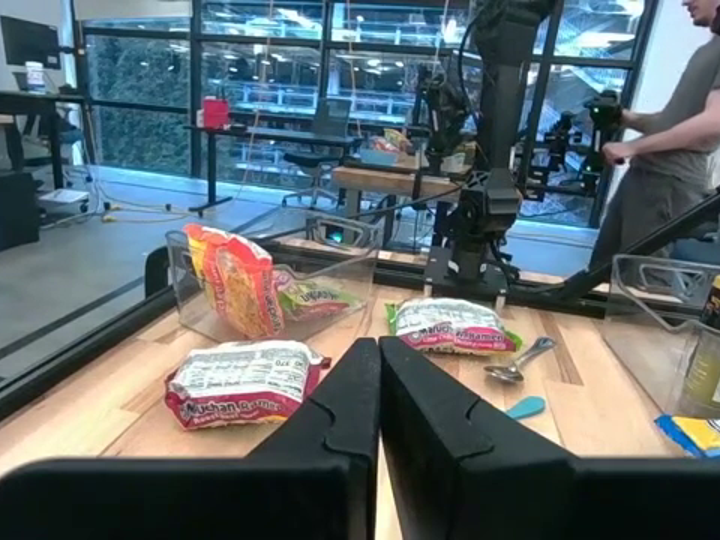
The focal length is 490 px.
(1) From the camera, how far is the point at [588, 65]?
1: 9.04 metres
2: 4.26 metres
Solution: 2
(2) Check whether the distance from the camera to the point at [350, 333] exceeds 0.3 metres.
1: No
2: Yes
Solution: 2
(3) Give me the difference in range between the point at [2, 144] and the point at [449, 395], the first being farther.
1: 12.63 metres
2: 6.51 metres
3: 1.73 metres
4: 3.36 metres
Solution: 4
